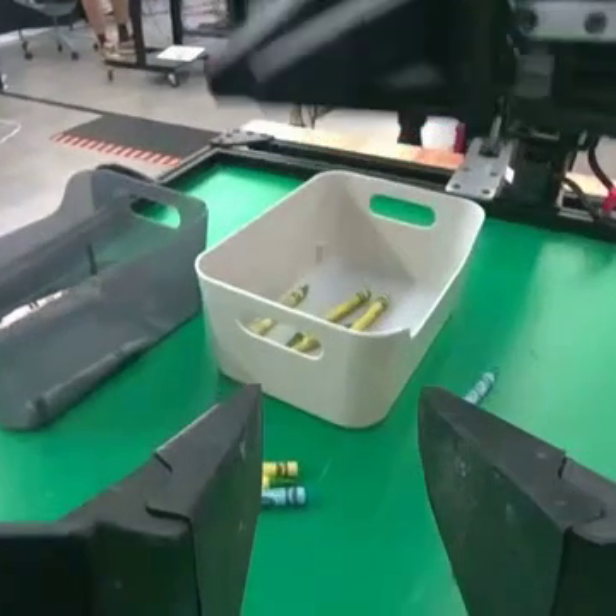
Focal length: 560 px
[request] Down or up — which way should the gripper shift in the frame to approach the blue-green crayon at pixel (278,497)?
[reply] down
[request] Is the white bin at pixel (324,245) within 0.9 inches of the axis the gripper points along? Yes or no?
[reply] no
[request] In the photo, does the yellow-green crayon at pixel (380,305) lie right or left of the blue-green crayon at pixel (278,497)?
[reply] right
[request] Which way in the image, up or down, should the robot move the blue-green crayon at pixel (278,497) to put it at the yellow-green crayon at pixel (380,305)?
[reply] up
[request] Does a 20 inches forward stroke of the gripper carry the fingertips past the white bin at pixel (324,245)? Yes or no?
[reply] yes
